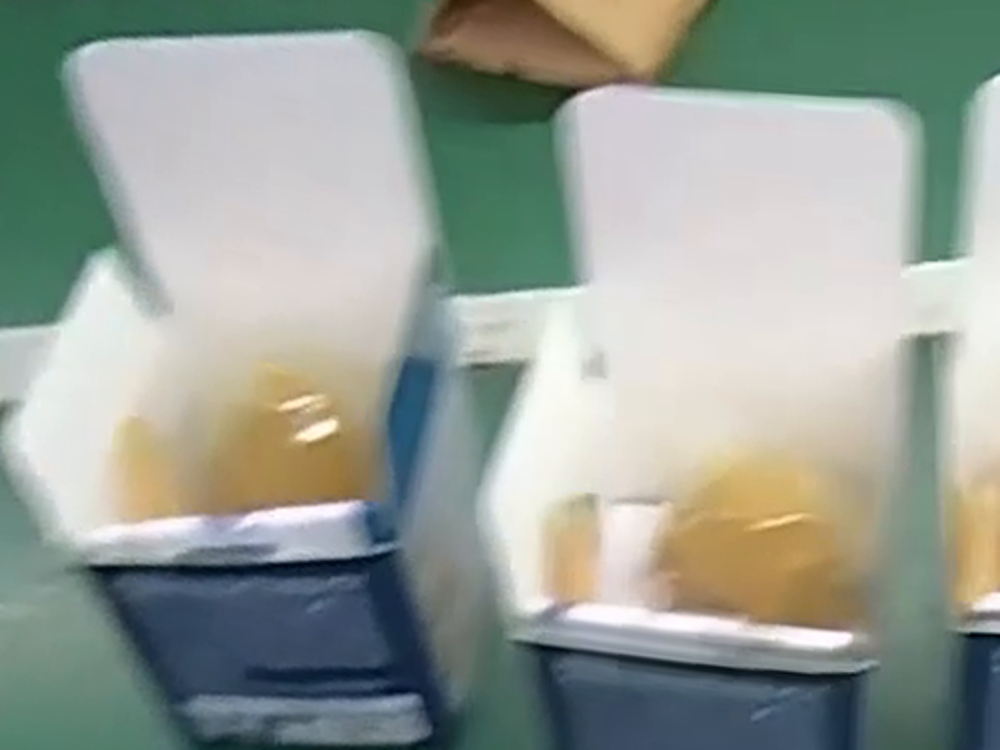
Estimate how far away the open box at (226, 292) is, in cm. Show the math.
Edges: (221, 34), (253, 747)
True size ≈ 18.7 cm
Size in pixels = √((253 - 221)² + (747 - 34)²) = 714 px
Focal length ≈ 1470 px
Distance = focal length × true size / size in pixels = 1470 × 18.7 / 714 = 38.5 cm
